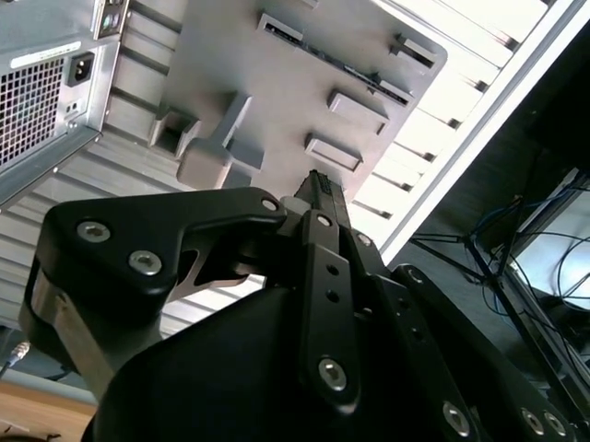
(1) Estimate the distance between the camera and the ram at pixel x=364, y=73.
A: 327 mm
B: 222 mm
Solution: A
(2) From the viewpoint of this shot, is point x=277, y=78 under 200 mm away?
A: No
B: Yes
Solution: A
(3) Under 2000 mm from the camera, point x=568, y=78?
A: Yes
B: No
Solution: A
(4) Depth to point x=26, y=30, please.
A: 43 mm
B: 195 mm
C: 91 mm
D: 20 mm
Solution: B
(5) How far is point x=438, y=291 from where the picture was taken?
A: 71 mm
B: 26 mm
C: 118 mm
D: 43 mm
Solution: C
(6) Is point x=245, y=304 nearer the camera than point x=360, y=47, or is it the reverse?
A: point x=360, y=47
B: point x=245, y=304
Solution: B
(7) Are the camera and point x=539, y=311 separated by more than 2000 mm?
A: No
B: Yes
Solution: A
